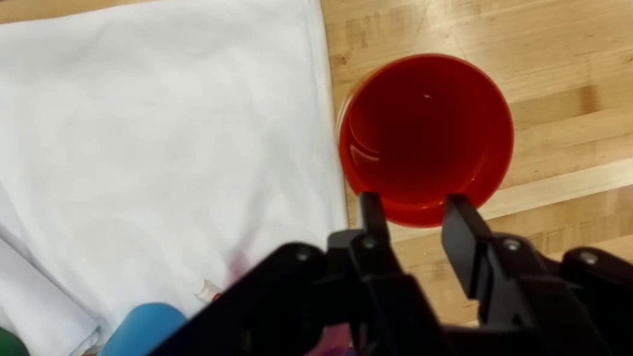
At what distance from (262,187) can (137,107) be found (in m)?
0.126

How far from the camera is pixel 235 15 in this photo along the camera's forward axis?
367 millimetres

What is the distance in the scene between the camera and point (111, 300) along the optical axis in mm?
423

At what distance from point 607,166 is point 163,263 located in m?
0.432

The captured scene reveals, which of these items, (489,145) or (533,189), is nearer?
(489,145)

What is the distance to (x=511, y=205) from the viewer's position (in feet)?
1.381

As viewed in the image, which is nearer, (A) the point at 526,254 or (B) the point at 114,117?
(A) the point at 526,254

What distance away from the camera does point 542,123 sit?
40.3 centimetres

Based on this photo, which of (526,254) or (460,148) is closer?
(526,254)

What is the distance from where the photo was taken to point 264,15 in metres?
0.366

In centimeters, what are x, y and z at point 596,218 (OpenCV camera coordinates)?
(27.8, 4.0, 42.7)

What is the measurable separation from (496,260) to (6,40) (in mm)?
407

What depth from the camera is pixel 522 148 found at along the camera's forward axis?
408 millimetres

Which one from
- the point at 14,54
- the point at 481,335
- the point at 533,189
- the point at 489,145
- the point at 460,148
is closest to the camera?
the point at 481,335

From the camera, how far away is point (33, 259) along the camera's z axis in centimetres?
40.7

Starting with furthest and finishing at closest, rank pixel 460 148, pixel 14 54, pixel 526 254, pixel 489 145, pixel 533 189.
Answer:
pixel 533 189 > pixel 14 54 > pixel 460 148 > pixel 489 145 > pixel 526 254

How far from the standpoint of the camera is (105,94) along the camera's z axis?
0.380 meters

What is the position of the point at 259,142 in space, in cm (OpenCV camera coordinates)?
(-5.0, -3.1, 39.3)

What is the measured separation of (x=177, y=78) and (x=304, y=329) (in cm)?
31.0

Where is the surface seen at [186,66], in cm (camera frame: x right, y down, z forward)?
(-10.8, -9.4, 37.6)

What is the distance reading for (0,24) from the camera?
364mm

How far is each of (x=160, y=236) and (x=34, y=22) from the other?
0.201 meters

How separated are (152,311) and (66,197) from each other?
12.8cm
